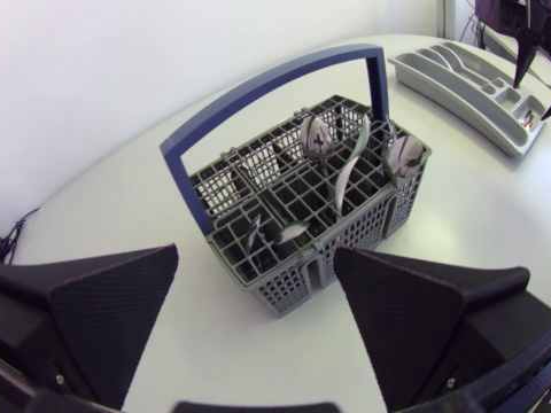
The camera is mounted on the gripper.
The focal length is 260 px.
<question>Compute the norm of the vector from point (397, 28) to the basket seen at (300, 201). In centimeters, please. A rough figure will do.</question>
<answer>107</answer>
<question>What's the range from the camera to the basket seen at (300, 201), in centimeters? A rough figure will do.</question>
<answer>21</answer>
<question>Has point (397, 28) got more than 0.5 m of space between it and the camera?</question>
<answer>yep</answer>
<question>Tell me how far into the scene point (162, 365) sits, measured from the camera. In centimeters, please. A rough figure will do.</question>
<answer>26</answer>
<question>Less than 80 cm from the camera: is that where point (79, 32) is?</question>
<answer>yep</answer>
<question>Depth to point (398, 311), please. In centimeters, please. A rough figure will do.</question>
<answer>7</answer>
